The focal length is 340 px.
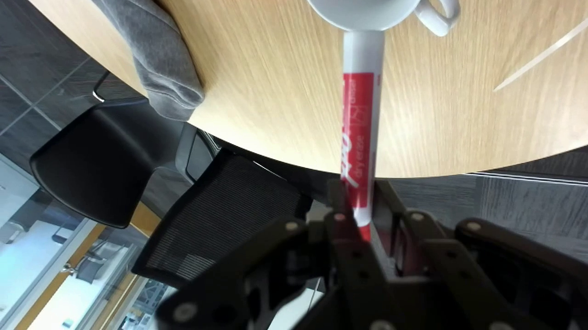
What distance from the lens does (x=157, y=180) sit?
3114mm

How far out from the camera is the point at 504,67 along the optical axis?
13.43 inches

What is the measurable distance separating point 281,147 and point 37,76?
2.507 metres

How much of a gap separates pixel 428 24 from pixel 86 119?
1.388 meters

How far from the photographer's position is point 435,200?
69.52 inches

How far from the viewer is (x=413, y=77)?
38.9 cm

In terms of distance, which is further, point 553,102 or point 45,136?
point 45,136

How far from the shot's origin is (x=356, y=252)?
0.098 metres

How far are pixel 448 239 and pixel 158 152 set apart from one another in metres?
1.510

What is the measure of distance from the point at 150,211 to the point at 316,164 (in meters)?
3.706

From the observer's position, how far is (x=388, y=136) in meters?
0.481

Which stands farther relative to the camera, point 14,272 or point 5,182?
point 5,182

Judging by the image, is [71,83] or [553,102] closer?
[553,102]

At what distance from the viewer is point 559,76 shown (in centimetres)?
32.9

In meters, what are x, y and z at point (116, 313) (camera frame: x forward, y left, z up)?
(4.358, 2.329, -1.913)

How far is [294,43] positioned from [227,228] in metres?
0.830

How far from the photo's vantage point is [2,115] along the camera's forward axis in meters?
3.119

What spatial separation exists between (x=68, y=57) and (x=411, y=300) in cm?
246.3

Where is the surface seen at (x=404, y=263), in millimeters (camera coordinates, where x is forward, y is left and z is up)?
(126, -40, -37)

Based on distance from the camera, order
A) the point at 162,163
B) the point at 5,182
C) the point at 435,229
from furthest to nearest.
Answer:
the point at 5,182
the point at 162,163
the point at 435,229

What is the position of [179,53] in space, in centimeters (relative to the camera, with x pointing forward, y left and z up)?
(46.5, 16.1, 15.5)

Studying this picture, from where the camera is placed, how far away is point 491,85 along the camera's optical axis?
0.361 metres

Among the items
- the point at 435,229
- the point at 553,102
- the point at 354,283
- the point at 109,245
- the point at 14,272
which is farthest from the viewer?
the point at 109,245
